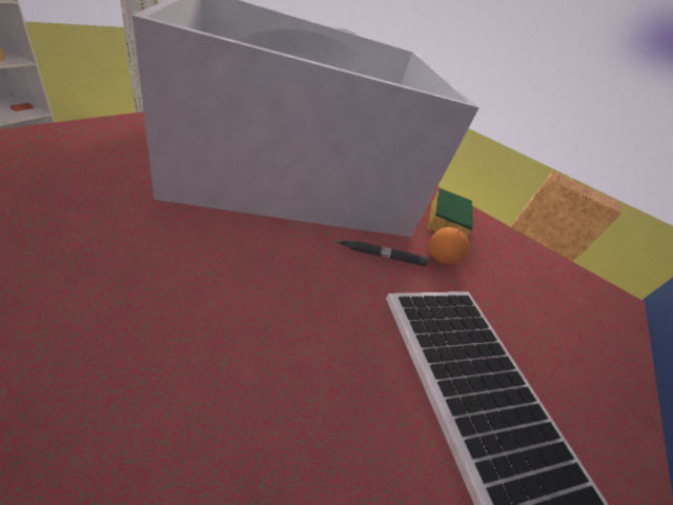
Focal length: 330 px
**distance the sponge at (451, 213) and the keyboard at (488, 406)
(Unit: mm) Leave out the unit.**
339

**From the camera's point of view, which is nearer: pixel (421, 88) or the keyboard at (488, 406)?**
keyboard at (488, 406)

**Can you tell me which is farther away, the marker at (386, 253) or the sponge at (451, 213)?**
sponge

**Would pixel (451, 307) be more than 200 mm from the camera in this shot? Write 1 for yes and 0 for no.**
1

**Tell me how far it is between pixel (337, 300) and the marker at (386, 253). (Unit: mm) Leave out the unit.**
123

